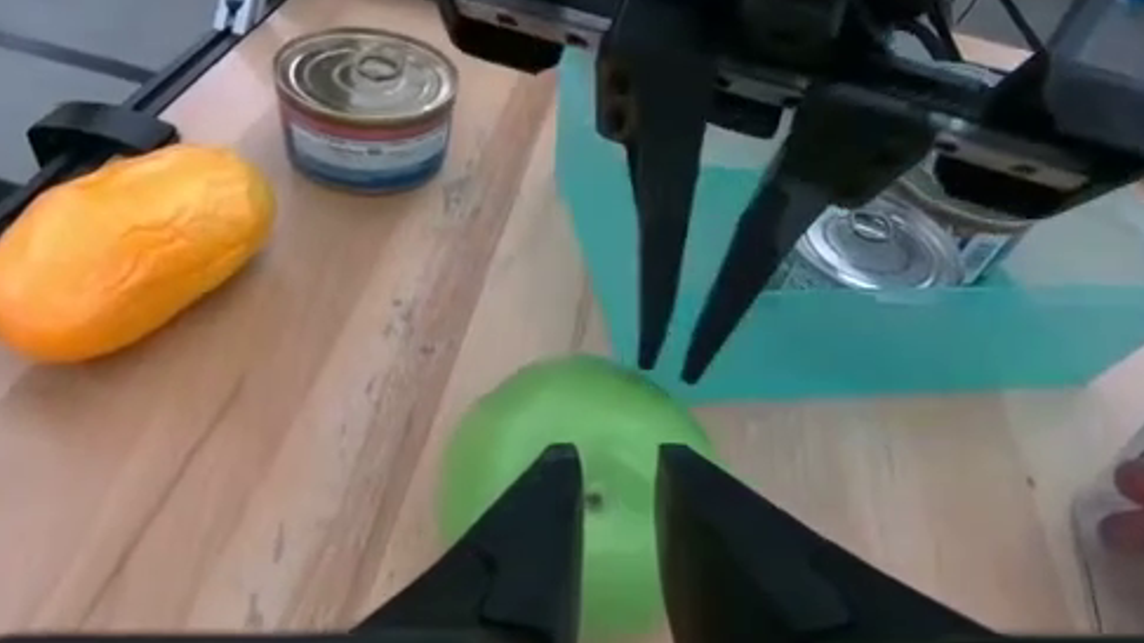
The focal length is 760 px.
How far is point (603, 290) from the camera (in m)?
0.331
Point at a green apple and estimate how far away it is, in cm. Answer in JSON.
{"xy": [575, 401], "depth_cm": 19.1}
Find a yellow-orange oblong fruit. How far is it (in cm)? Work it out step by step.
Location: (130, 239)
Opposite edges: (88, 175), (162, 323)
Span in pixels = √((162 - 88)² + (323 - 175)²) = 165 px
Real span ≈ 5.4 cm
Depth = focal length × real span / span in pixels = 760 × 5.4 / 165 = 24.9 cm
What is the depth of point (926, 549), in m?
0.271
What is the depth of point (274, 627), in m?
0.215
